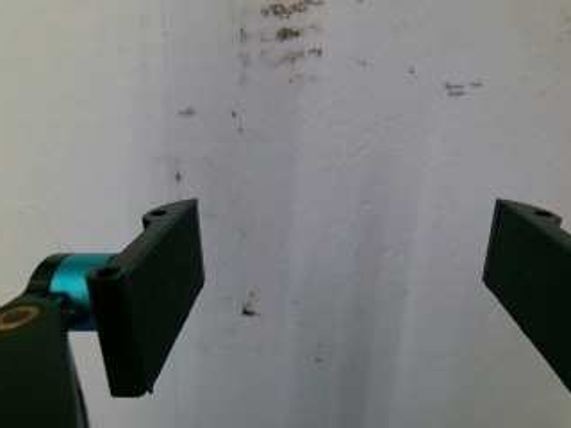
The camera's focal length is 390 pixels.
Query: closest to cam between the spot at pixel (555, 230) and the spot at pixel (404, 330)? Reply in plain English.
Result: Pretty sure it's the spot at pixel (555, 230).
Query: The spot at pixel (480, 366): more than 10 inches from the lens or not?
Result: no
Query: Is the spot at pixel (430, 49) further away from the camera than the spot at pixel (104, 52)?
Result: no
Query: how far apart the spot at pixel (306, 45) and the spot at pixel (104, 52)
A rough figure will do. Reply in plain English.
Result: My estimate is 4 inches.
